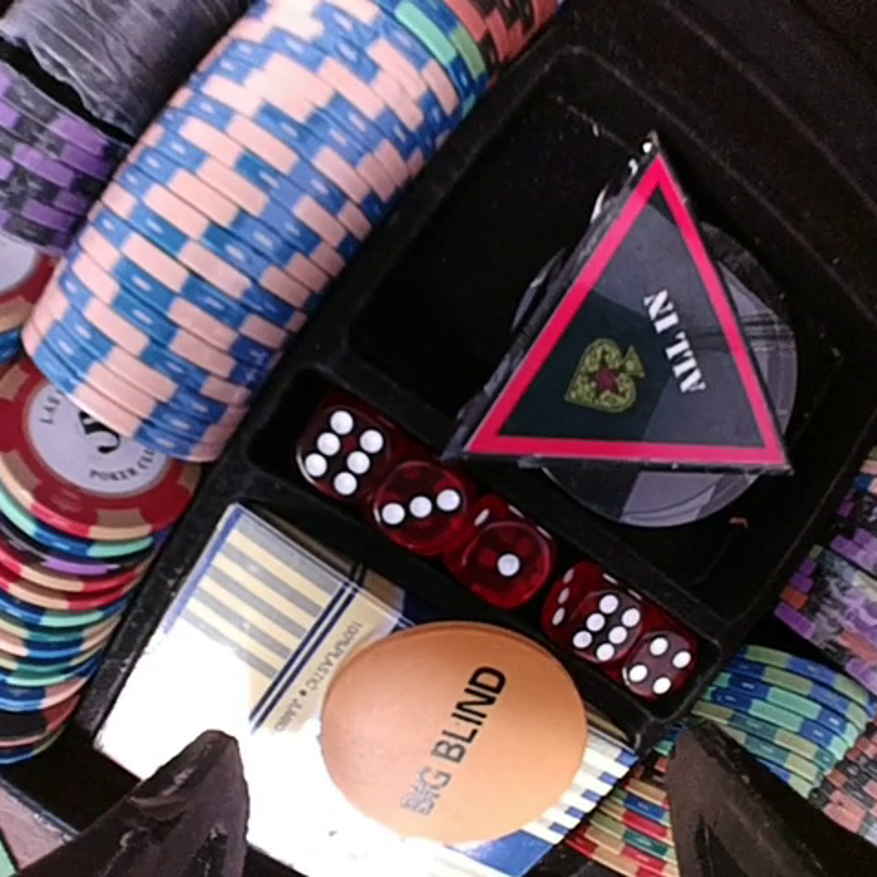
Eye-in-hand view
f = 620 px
**Say the move that gets the fingers lined up with the card box located at (249, 631). Measure in inches.**
1.4 to the left; 0.6 up

**I want to know the distance between the gripper fingertips and the orange BIG BLIND button located at (454, 731). Measure in inches. Digits only.**
0.3

**Distance the end effector must still advance to come level with the card box located at (249, 631), in inches? Digits only.**
0.6

